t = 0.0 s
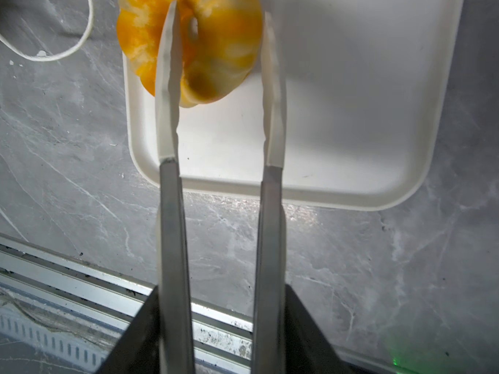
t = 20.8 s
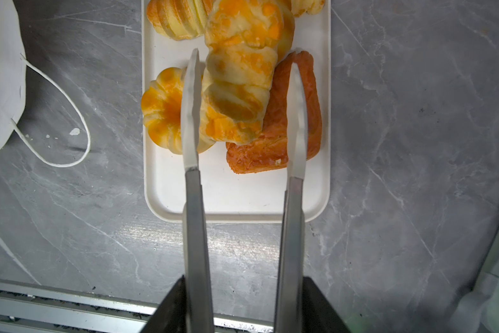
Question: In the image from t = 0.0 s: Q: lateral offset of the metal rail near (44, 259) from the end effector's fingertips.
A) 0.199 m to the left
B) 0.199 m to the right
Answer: A

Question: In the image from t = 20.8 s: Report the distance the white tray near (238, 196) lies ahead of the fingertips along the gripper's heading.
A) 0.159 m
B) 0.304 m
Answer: A

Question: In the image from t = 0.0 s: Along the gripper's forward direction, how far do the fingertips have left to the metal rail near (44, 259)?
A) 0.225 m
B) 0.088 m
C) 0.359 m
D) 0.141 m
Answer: D

